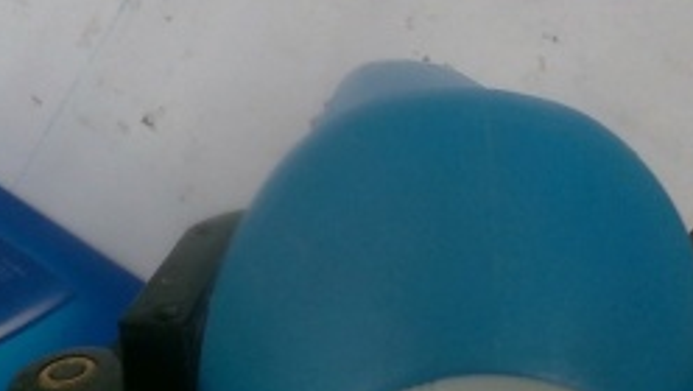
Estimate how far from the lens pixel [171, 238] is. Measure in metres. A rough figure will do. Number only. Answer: 0.32
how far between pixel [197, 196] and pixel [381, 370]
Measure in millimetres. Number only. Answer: 266
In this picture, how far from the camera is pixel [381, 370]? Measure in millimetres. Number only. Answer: 63
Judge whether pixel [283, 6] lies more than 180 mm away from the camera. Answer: Yes
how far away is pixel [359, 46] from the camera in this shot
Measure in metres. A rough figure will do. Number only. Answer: 0.30
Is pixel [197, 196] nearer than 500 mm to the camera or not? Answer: Yes
